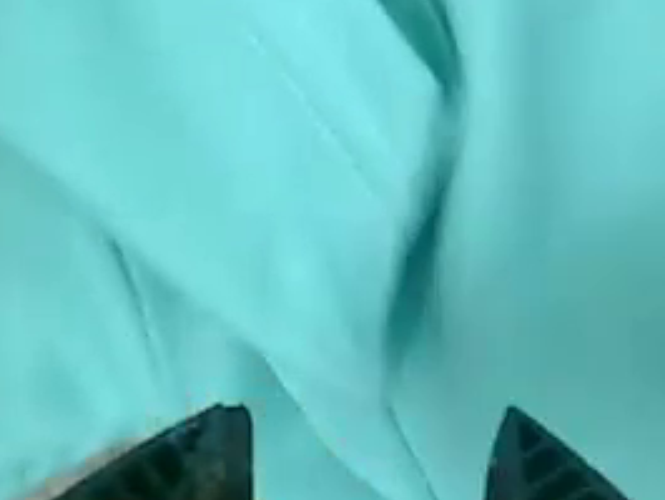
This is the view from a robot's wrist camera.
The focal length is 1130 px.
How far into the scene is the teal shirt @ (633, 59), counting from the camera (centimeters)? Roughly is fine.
16 cm.
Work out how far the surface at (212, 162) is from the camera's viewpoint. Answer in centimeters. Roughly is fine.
17 cm.
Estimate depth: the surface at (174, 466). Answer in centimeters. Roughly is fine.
12 cm.
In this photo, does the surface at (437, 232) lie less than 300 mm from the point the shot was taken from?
Yes.
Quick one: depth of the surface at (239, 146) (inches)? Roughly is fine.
7 in.
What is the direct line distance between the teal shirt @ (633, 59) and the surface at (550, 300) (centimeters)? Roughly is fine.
4 cm.
